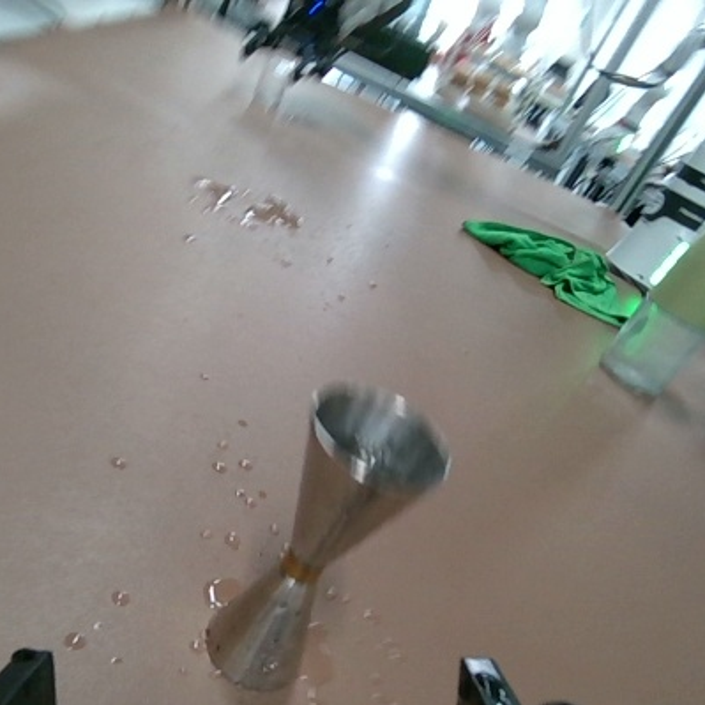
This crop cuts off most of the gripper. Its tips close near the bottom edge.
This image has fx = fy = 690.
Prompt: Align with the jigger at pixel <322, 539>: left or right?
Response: right

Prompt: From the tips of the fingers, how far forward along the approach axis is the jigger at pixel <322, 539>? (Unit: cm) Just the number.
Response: 7.6

